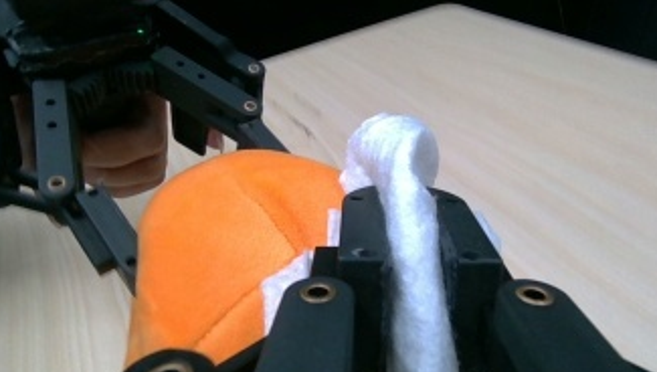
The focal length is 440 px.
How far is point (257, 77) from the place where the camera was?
18.9cm

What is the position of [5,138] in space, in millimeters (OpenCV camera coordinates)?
(-108, -16, 153)

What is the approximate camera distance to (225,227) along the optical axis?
0.11 metres

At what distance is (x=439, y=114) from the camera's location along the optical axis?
405 millimetres

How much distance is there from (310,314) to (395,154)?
0.06 m

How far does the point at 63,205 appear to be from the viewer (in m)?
0.14

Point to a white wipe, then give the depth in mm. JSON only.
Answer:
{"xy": [397, 162], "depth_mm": 106}

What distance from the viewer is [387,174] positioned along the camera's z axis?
107mm

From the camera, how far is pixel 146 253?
13.4 cm

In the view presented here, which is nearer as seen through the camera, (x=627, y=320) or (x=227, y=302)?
(x=227, y=302)

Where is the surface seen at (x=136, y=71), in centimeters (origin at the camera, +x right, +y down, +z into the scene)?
(-7.7, -4.6, 18.2)

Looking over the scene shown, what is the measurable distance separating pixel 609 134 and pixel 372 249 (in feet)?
1.15

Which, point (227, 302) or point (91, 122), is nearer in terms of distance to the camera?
point (227, 302)

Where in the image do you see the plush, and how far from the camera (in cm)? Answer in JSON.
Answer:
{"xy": [221, 241], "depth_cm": 10.8}

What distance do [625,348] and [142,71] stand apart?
0.834 feet

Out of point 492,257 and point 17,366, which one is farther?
point 17,366

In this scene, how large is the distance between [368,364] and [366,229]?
0.080 feet

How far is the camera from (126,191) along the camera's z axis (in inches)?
8.87

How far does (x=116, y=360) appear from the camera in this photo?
0.799 feet
